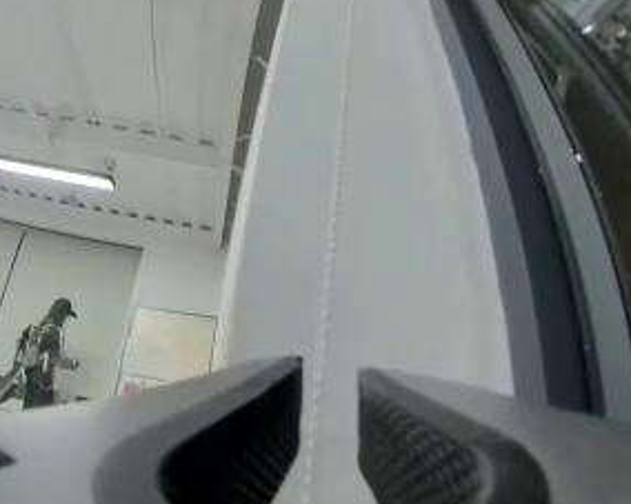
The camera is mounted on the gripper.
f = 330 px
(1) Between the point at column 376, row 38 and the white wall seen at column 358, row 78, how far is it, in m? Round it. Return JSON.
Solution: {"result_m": 0.1}
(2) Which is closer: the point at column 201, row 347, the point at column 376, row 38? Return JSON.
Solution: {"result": "point at column 376, row 38"}
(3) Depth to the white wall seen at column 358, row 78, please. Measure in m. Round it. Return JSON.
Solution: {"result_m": 0.3}
